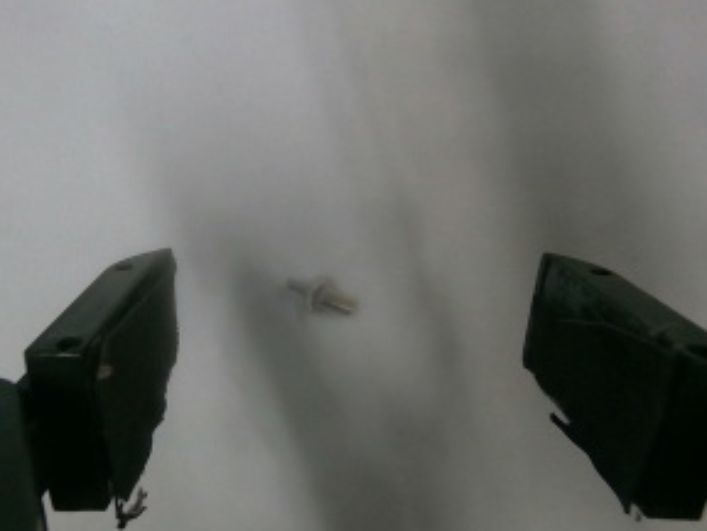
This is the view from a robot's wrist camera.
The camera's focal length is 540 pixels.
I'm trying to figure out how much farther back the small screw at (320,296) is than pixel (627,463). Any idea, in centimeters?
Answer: 5.7
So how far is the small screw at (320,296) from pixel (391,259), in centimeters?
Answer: 2.0
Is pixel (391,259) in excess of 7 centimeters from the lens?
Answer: Yep
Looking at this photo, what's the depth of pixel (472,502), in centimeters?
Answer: 14.6
